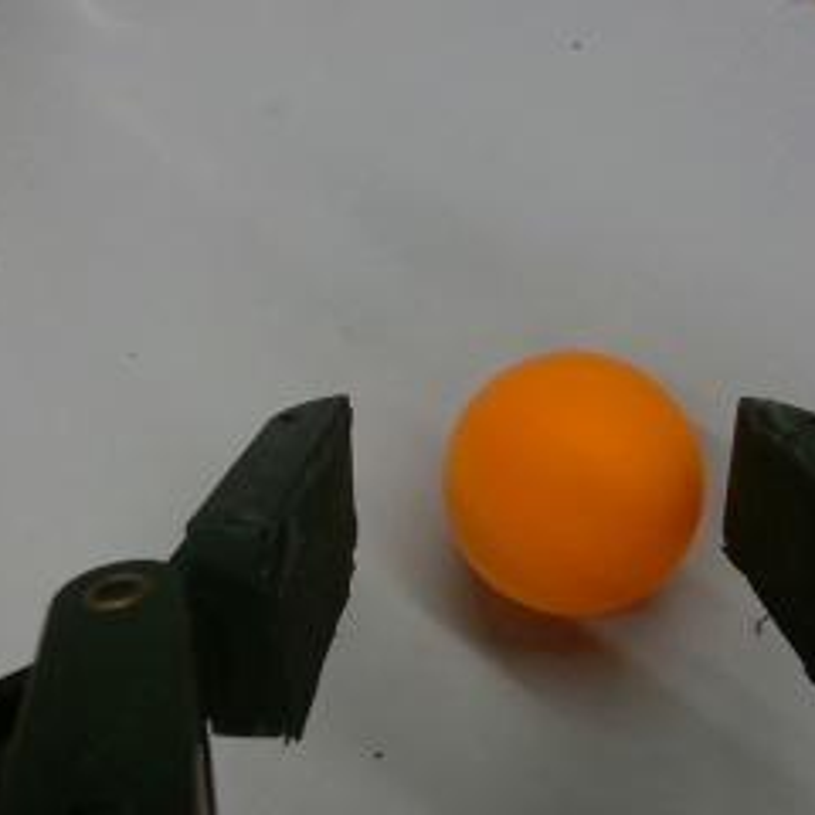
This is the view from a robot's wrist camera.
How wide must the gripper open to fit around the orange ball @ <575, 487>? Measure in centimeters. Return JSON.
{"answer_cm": 3.7}
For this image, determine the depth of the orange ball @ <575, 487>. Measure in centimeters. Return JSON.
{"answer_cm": 9.8}
